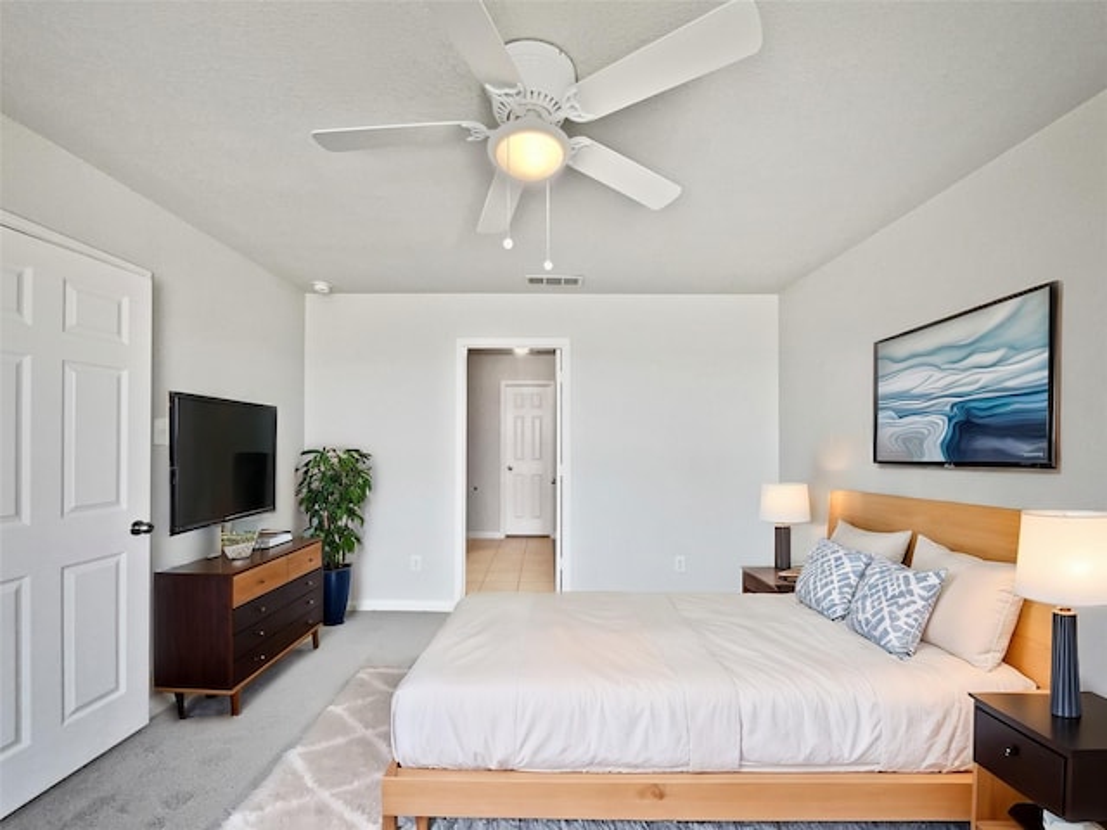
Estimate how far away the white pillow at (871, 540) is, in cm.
285.8
